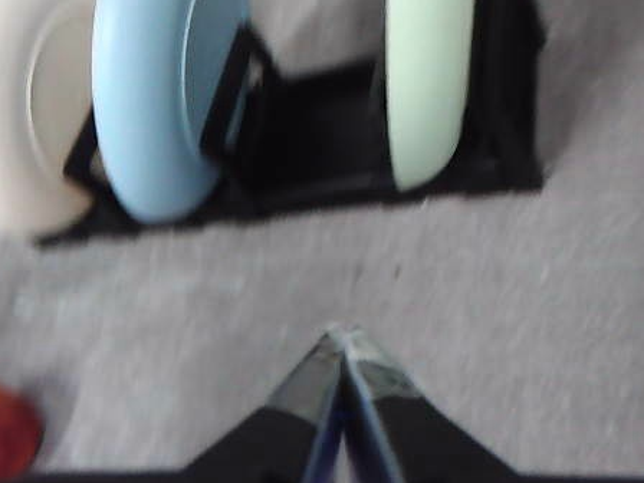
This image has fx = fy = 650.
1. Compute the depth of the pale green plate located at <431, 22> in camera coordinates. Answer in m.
0.227
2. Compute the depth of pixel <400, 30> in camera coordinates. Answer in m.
0.226
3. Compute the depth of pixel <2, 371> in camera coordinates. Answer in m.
0.486
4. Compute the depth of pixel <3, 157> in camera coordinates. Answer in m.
0.382
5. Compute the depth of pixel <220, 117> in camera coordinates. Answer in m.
0.384
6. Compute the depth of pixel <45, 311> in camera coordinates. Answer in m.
0.496
